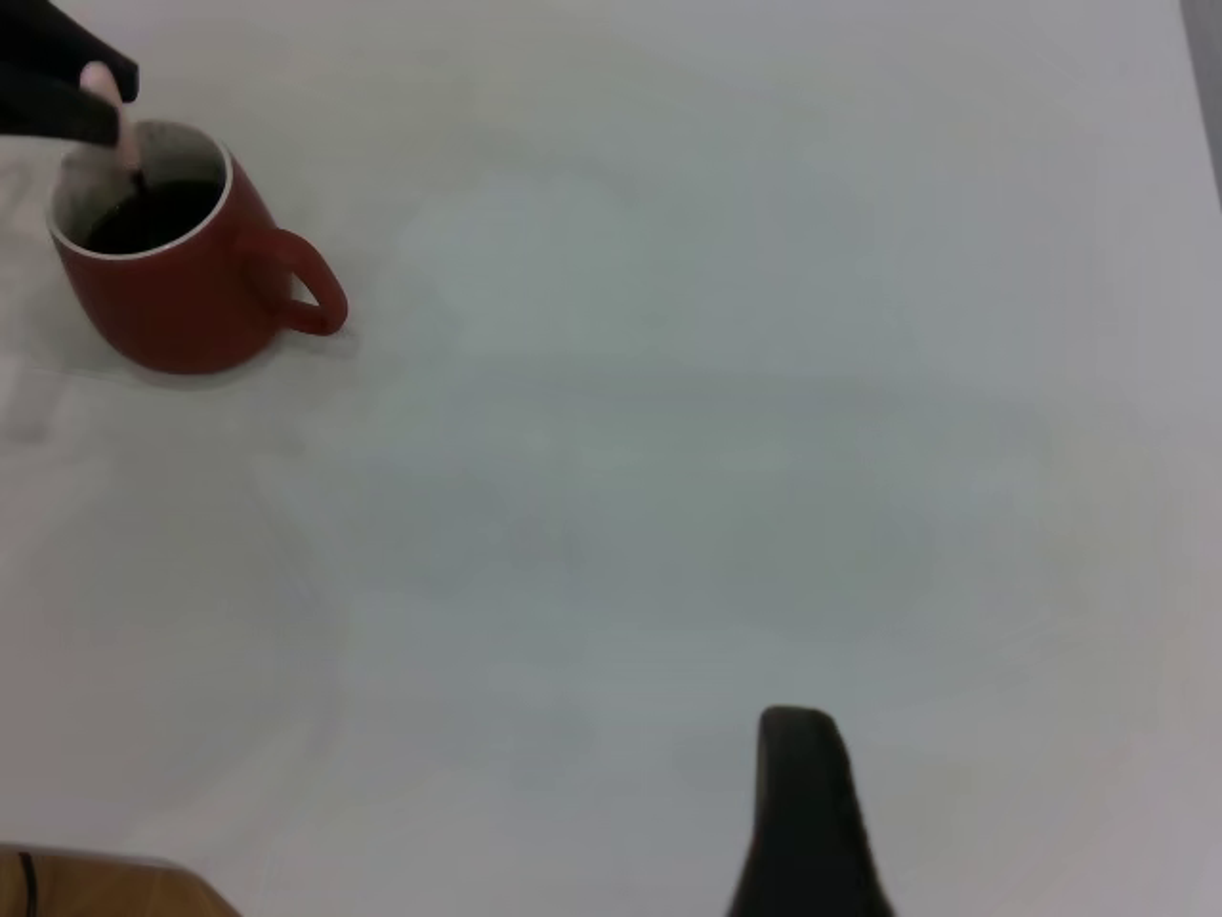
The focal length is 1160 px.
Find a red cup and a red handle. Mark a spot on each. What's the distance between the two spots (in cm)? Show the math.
Red cup: at (197, 304), depth: about 52.2 cm
Red handle: at (277, 247), depth: about 51.4 cm
Gap across the image: about 4.5 cm
Depth gap = 52.2 - 51.4 = 0.8 cm
Distance = sqrt(gap across the image^2 + depth gap^2) = sqrt(4.5^2 + 0.8^2) = 4.6 cm
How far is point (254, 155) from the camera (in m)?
0.639
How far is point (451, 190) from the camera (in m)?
0.628
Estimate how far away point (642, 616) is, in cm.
51.2
